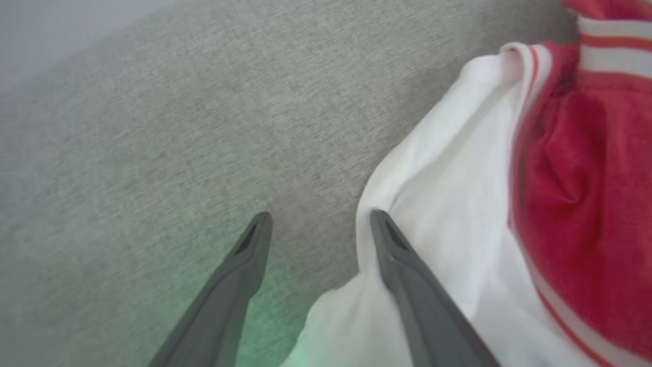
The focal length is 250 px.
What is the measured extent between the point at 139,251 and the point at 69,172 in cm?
5.8

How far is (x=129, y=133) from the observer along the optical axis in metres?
0.12

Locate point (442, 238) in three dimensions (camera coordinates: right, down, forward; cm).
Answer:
(4.4, 2.4, 9.4)

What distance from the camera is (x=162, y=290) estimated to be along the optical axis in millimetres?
105

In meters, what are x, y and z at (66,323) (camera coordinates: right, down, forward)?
(-0.114, 0.066, 0.103)

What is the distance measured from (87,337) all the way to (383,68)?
0.608 ft

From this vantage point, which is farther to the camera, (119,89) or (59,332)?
(119,89)

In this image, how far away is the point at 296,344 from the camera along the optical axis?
10.0 cm

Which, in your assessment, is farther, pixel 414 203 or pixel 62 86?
pixel 62 86

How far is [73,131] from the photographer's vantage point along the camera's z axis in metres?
0.12

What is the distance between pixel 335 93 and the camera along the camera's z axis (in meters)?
0.13

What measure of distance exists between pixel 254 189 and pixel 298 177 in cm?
2.0

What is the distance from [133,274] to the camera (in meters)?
0.11

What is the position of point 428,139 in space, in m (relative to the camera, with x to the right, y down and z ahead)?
(0.045, -0.015, 0.108)

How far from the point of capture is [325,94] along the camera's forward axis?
0.13 meters

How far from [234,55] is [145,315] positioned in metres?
0.13

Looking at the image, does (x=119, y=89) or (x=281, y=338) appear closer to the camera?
(x=281, y=338)

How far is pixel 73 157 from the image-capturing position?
0.397 feet

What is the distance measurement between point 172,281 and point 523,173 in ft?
0.50

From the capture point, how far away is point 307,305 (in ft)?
0.34

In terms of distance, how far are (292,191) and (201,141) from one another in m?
0.05
